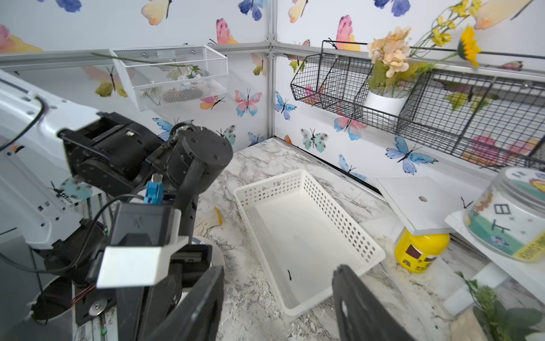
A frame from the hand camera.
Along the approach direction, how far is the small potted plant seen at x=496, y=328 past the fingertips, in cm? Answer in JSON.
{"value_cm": 10.3}

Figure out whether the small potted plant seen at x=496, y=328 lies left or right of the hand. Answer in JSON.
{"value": "right"}

